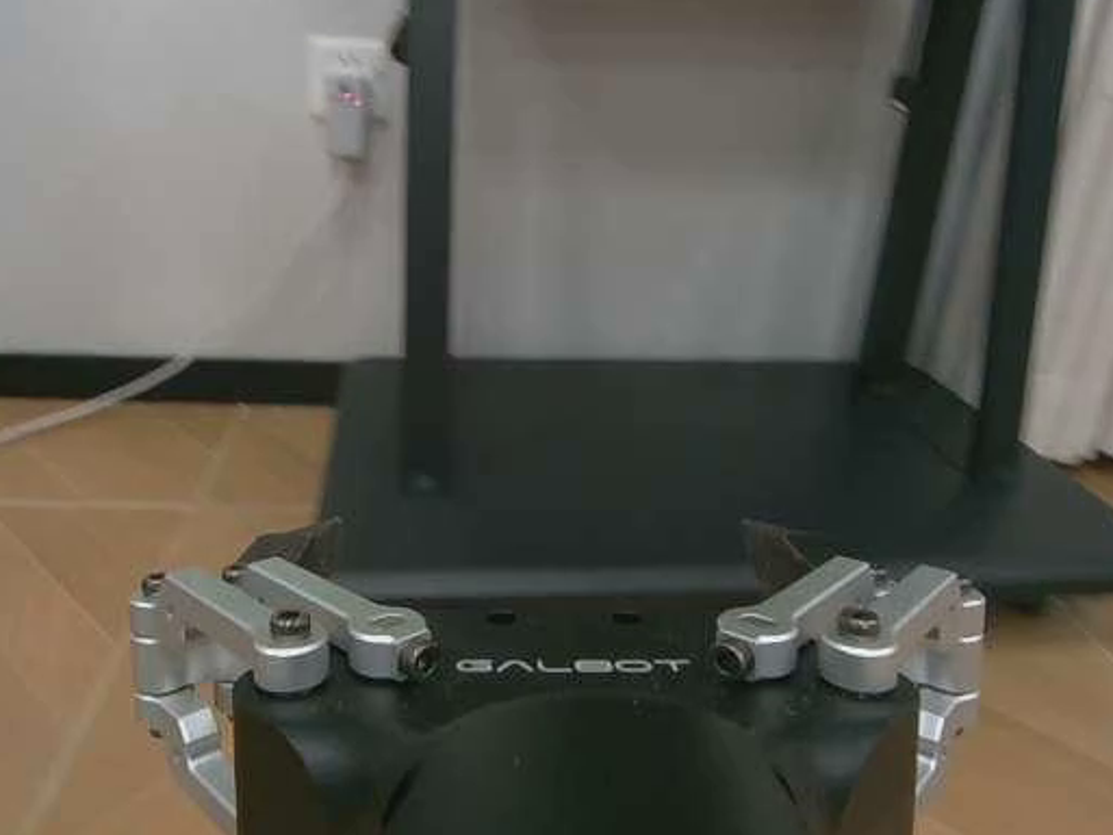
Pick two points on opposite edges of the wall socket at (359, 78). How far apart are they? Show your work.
Physical size ≈ 8.3 cm
Edges: (309, 78), (387, 78)
Apparent size = 387 - 309 = 78 px
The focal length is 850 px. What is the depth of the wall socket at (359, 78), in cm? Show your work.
Depth = focal length * physical size / apparent size = 850 * 8.3 / 78 = 90.4 cm
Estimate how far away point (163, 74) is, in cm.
89.9
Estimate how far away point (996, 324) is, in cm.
74.0
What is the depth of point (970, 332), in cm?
93.5
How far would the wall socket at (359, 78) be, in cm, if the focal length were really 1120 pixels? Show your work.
Depth = focal length * physical size / apparent size = 1120 * 8.3 / 78 = 119.2 cm
